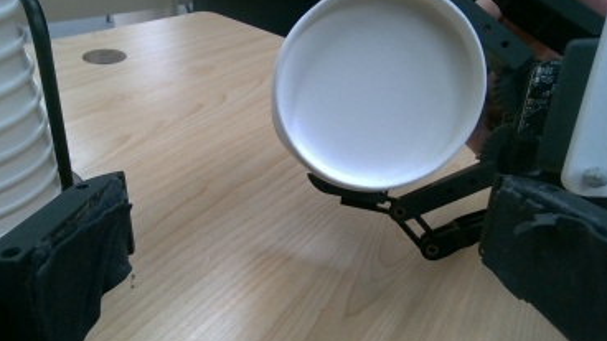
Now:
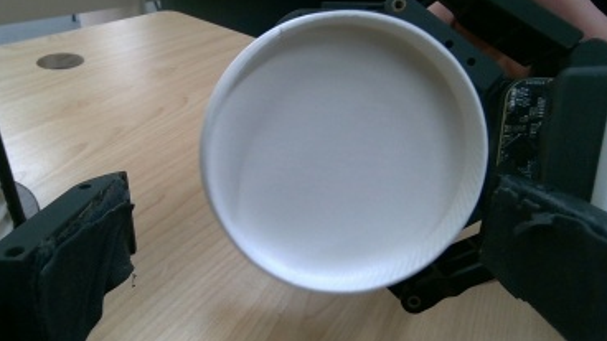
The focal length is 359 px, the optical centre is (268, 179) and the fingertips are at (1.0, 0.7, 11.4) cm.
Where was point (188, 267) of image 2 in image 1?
[230, 258]
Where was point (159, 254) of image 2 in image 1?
[201, 244]
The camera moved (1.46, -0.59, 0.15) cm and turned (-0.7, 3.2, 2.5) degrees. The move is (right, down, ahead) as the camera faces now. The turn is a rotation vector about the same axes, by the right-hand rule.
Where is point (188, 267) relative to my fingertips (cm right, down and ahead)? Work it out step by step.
In image 1: (230, 258)
Lens distortion: small
Without the rotation = (230, 258) rotated by (0.7, -3.2, -2.5) degrees = (213, 256)
Shift in x = 213 - 188 = 25 px
Pixels from centre = 213 - 268 = -55 px
Depth = (focal length * move right - pixels from centre * move ahead) / shift = (359 * 1.46 - (-55) * 0.15) / 25 = (524.14 - (-8.25)) / 25 = 532.39 / 25 = 21.3 cm
Right of the camera = (x - centre x) * depth / focal length = (188 - 268) * 21.3 / 359 = -4.7 cm
Down from the camera = (y - centre y) * depth / focal length = (267 - 179) * 21.3 / 359 = 5.2 cm
From the fingertips = (right, down, depth) - fingertips = (-4.7, 5.2, 21.3) - (1.0, 0.7, 11.4) = (-5.7, 4.5, 9.9) cm
Between the fingers? no
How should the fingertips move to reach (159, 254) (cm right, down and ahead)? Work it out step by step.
In image 1: (201, 244)
Lens distortion: small
Without the rotation = (201, 244) rotated by (0.7, -3.2, -2.5) degrees = (183, 244)
Shift in x = 183 - 159 = 24 px
Pixels from centre = 183 - 268 = -85 px
Depth = (focal length * move right - pixels from centre * move ahead) / shift = (359 * 1.46 - (-85) * 0.15) / 24 = (524.14 - (-12.75)) / 24 = 536.89 / 24 = 22.4 cm
Right of the camera = (x - centre x) * depth / focal length = (159 - 268) * 22.4 / 359 = -6.8 cm
Down from the camera = (y - centre y) * depth / focal length = (254 - 179) * 22.4 / 359 = 4.7 cm
From the fingertips = (right, down, depth) - fingertips = (-6.8, 4.7, 22.4) - (1.0, 0.7, 11.4) = (-7.8, 4.0, 11.0) cm
Between the fingers? no
